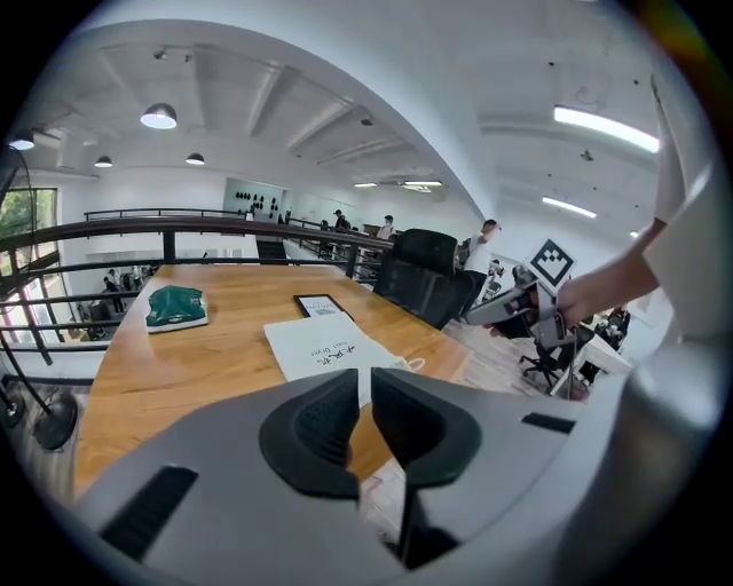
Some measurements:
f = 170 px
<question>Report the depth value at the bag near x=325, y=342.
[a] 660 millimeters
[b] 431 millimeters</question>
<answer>b</answer>
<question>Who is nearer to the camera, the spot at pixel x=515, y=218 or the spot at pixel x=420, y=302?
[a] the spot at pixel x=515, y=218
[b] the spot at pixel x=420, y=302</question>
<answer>b</answer>
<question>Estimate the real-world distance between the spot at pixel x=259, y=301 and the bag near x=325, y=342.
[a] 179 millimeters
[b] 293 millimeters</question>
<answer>b</answer>
